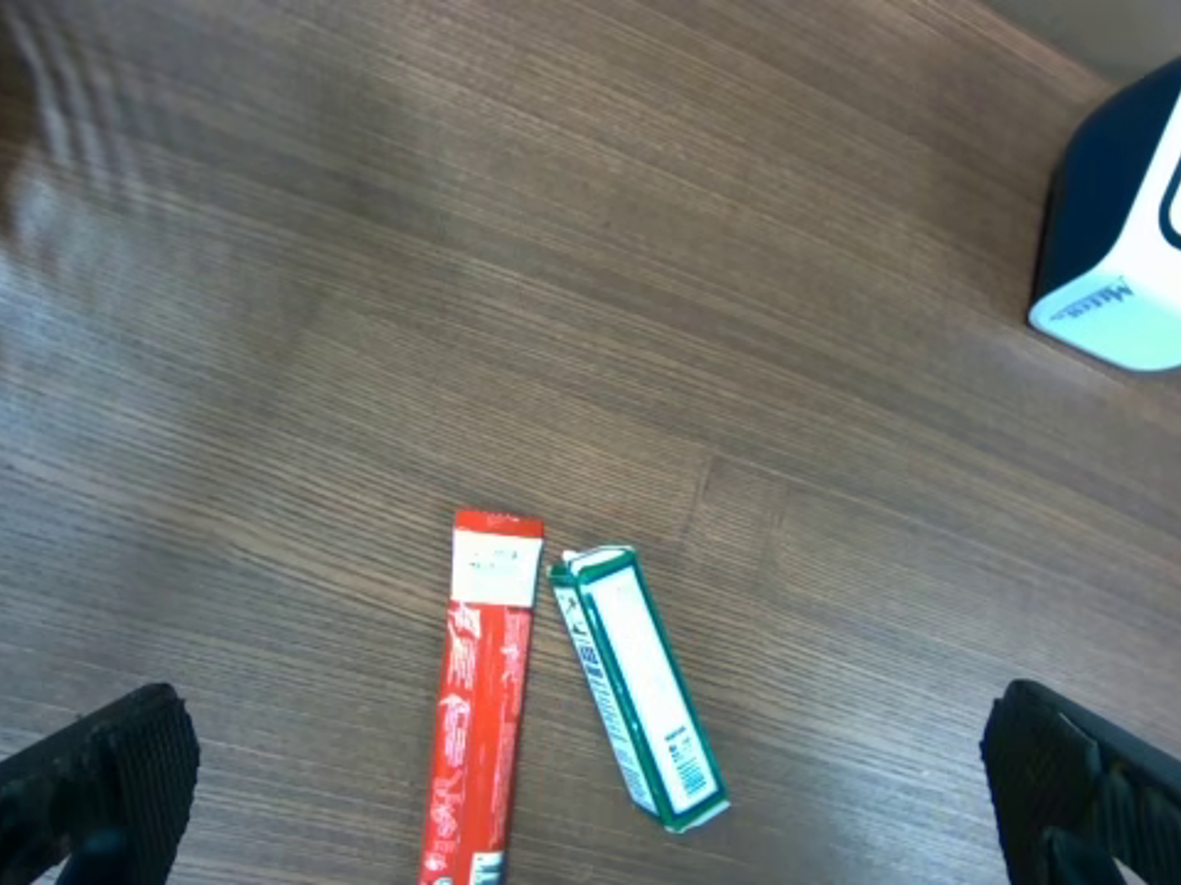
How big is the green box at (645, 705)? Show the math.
Real span ≈ 9.9 cm
Endpoints: (586, 552), (692, 827)
Span in pixels = √((692 - 586)² + (827 - 552)²) = 295 px
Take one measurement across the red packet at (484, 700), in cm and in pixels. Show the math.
Real span ≈ 2.8 cm
Endpoints: (439, 696), (520, 704)
Span in pixels = √((520 - 439)² + (704 - 696)²) = 81 px
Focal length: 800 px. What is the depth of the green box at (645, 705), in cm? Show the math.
Distance = focal length × real span / span in pixels = 800 × 9.9 / 295 = 26.8 cm
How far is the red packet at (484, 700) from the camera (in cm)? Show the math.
Distance = focal length × real span / span in pixels = 800 × 2.8 / 81 = 27.7 cm
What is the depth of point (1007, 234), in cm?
38.9
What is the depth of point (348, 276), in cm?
29.6
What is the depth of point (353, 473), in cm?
28.6
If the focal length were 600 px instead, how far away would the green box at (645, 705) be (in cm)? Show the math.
Distance = focal length × real span / span in pixels = 600 × 9.9 / 295 = 20.1 cm
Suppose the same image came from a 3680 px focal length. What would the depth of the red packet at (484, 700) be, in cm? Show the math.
Distance = focal length × real span / span in pixels = 3680 × 2.8 / 81 = 127.2 cm
